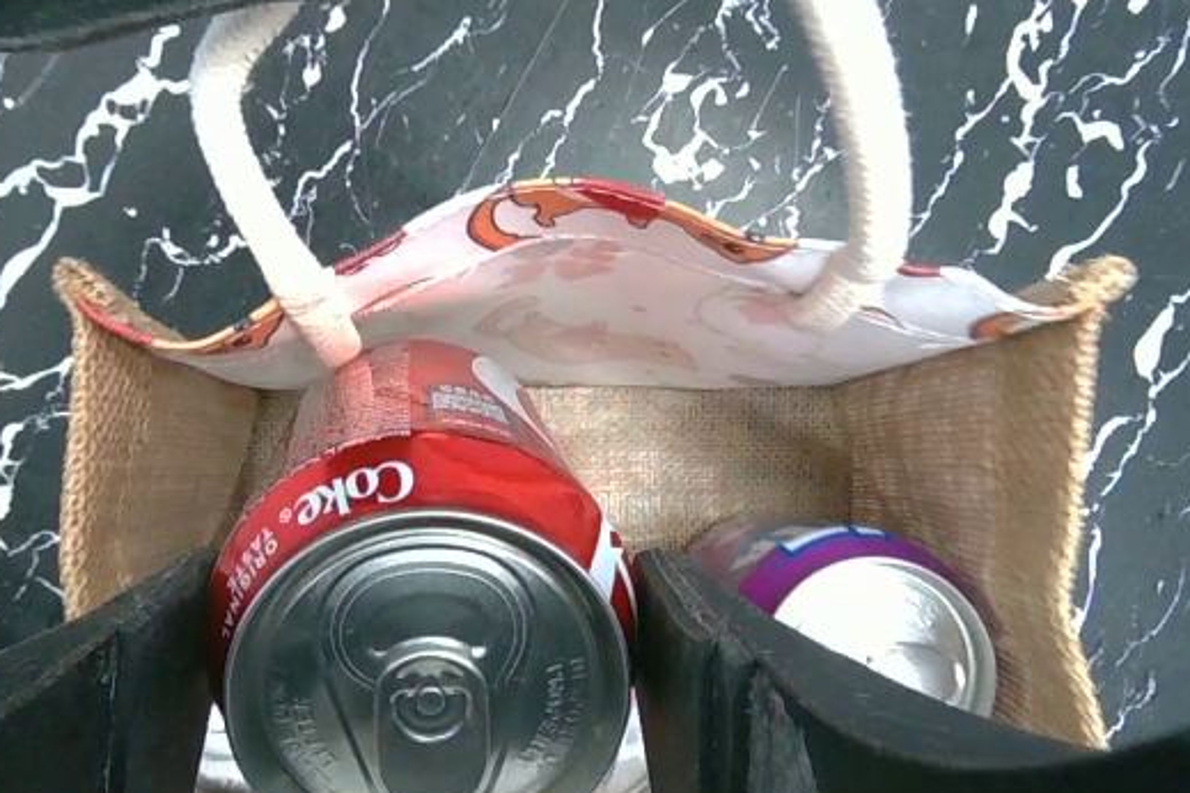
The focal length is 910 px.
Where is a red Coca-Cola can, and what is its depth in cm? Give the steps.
Position in the image: (423, 594)
Edges: (212, 605), (633, 605)
Span in the image = 633 - 212 = 421 px
Physical span ≈ 6.0 cm
Distance from the camera = focal length * physical span / span in the image = 910 * 6.0 / 421 = 13.0 cm
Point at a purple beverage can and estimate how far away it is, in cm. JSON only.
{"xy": [860, 590], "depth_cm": 20.7}
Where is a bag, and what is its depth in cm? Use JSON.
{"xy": [718, 372], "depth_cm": 28.8}
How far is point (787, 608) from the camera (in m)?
0.208
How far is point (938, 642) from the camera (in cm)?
20.6
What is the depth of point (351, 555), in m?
0.117
